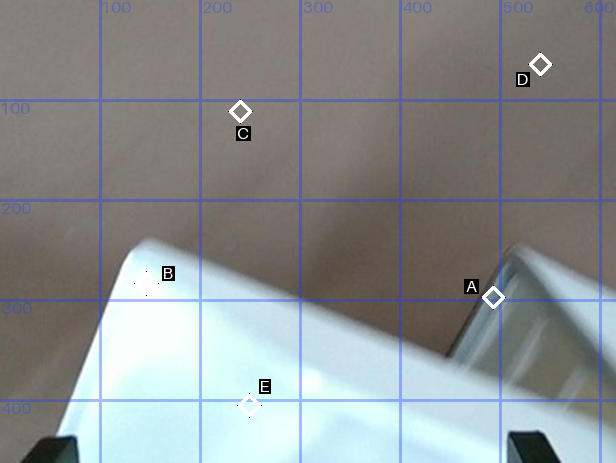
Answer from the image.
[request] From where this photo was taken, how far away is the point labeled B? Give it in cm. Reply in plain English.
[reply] 25.2 cm from the camera.
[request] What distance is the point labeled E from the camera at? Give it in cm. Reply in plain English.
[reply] That's 26.2 cm.
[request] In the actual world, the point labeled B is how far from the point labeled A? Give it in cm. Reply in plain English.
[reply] Best guess: 29.3 cm.
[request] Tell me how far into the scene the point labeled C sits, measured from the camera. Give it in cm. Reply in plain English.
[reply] The depth is 47.1 cm.
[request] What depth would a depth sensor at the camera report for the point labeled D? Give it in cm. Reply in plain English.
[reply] The point labeled D sits about 45.0 cm away.
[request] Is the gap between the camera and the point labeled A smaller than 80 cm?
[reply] yes
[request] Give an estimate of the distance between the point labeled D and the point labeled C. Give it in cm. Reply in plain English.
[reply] Approximately 19.5 cm.
